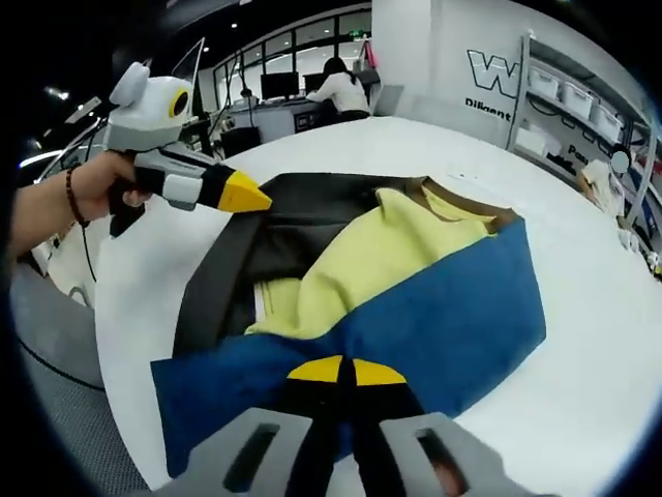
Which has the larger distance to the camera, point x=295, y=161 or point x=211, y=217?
point x=295, y=161
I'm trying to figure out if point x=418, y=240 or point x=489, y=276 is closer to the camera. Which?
point x=489, y=276
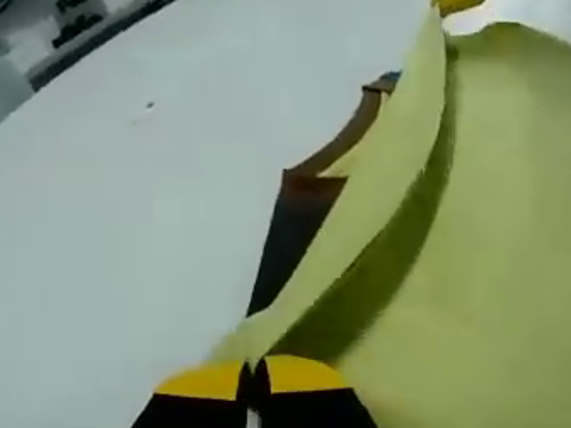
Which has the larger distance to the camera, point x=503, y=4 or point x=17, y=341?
point x=503, y=4
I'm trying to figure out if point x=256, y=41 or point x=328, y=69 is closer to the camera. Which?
point x=328, y=69
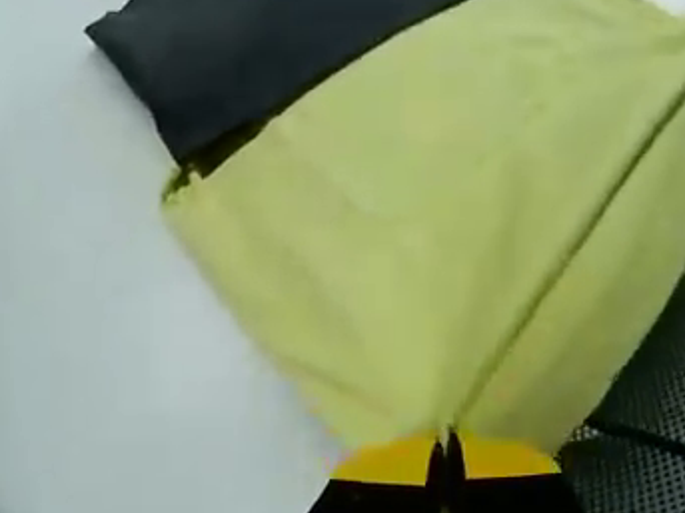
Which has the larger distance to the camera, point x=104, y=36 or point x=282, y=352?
point x=104, y=36
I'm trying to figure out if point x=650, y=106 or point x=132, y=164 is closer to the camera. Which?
point x=650, y=106
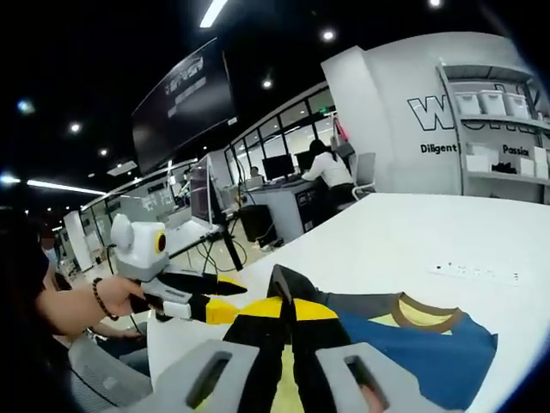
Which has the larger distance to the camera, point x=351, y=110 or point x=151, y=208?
point x=151, y=208
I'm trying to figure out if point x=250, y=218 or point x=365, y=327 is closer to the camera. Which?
point x=365, y=327
